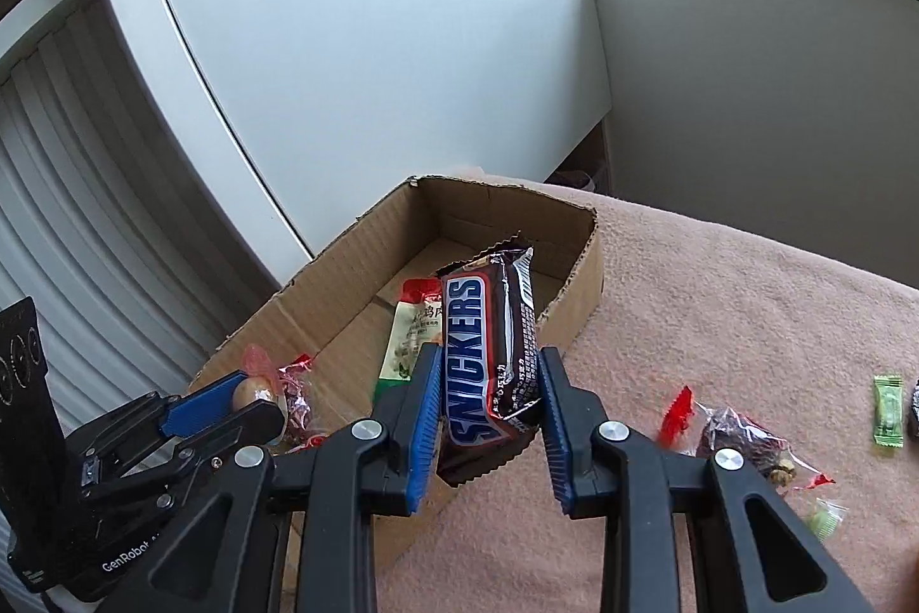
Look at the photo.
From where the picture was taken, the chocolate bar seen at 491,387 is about 101 mm away.
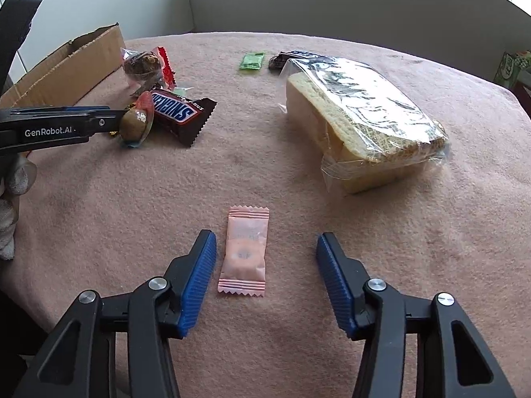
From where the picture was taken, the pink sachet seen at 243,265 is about 116 mm away.
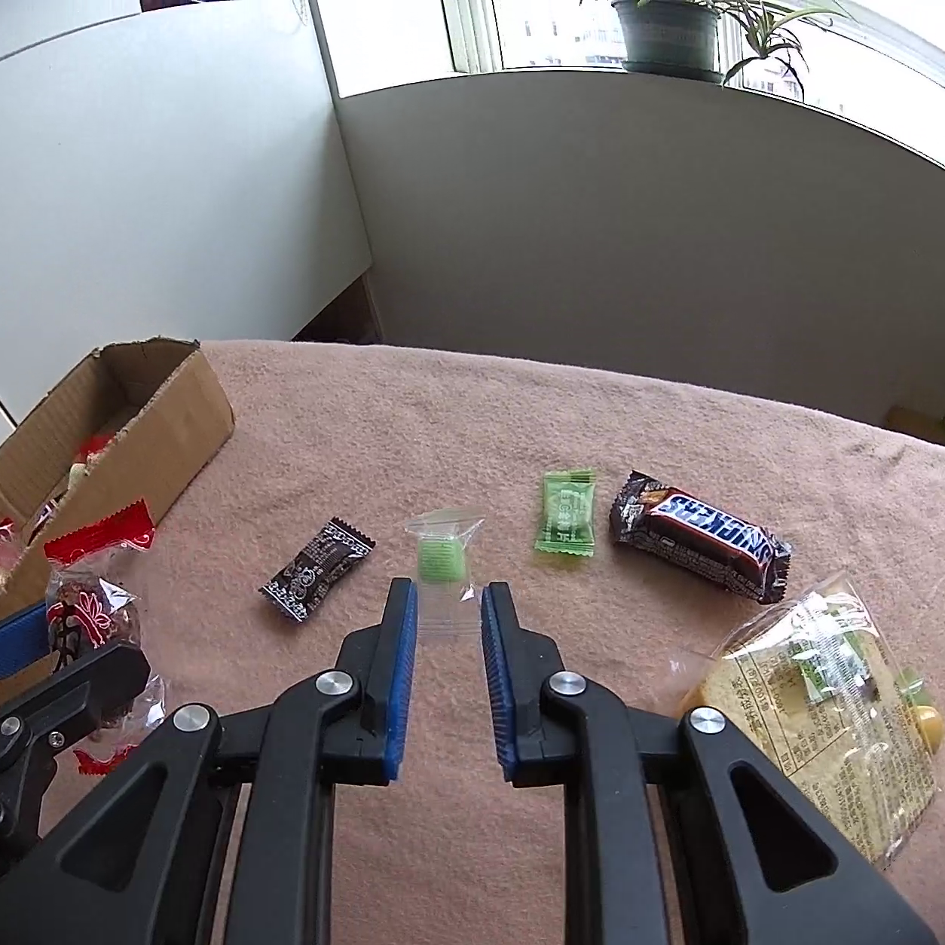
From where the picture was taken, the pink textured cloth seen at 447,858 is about 115 mm away.
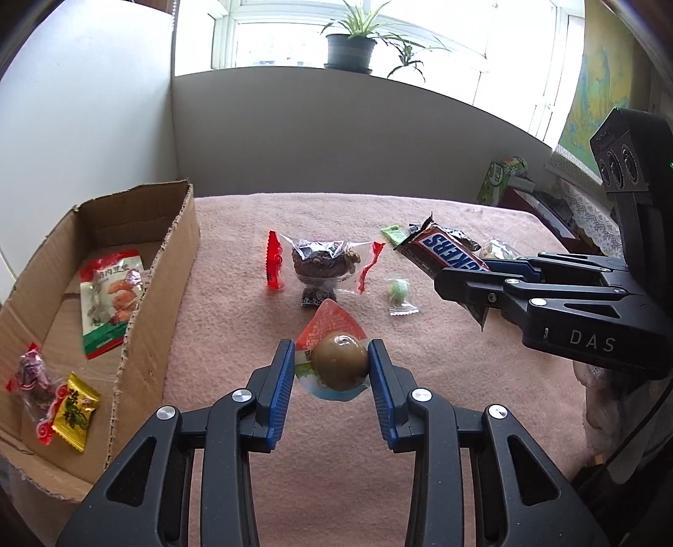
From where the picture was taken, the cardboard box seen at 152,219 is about 217 mm away.
